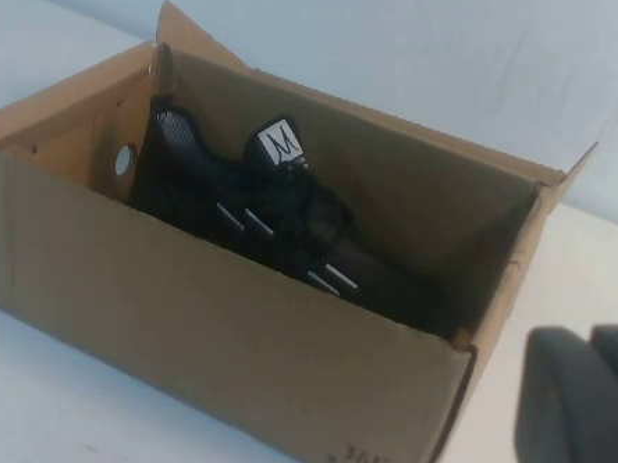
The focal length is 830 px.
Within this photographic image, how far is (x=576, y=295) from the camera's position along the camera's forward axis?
2.379 feet

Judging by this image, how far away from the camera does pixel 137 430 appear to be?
0.50 m

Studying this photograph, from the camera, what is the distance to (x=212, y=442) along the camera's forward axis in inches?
19.99

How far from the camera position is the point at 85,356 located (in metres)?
0.54

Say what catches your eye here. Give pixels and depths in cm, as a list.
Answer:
- shoe (273, 213): 58.9 cm
- box (205, 331): 48.2 cm

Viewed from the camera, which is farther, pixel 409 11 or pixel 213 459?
pixel 409 11

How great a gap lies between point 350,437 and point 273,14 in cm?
53.7

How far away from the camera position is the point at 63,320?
0.53 meters

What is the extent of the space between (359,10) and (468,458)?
1.540 feet

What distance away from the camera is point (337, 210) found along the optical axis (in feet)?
2.01

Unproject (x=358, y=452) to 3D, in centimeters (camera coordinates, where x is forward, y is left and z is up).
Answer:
(48.0, -2.8, -12.6)

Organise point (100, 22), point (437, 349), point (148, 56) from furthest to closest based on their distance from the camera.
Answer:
point (100, 22) > point (148, 56) > point (437, 349)

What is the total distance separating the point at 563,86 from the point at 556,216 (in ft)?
0.41

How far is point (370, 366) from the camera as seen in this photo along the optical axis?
0.44 meters

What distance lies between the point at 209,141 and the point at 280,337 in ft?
0.87

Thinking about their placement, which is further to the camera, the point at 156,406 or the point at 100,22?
the point at 100,22

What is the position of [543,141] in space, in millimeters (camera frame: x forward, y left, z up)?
(822, -224, 87)

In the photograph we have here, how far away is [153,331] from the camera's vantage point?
501 mm
